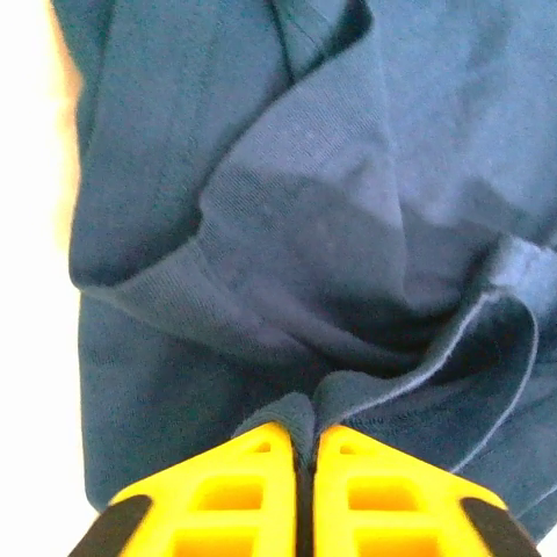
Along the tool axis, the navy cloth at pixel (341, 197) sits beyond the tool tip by 2.7in.
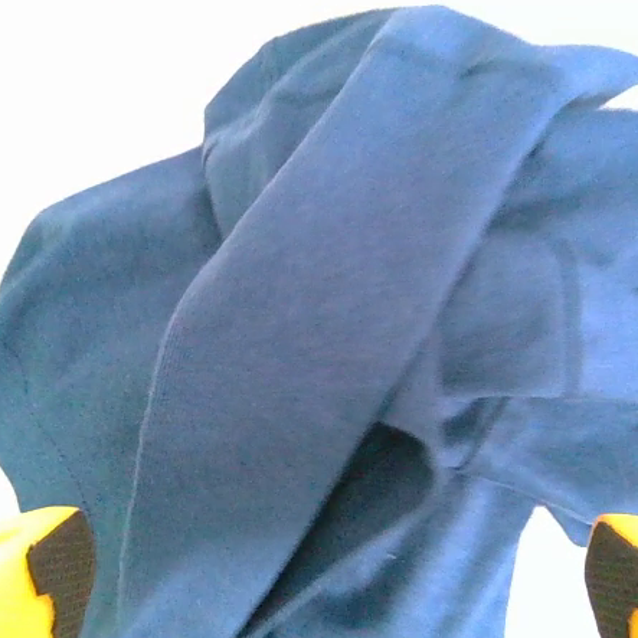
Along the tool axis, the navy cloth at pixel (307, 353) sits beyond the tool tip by 1.4in.
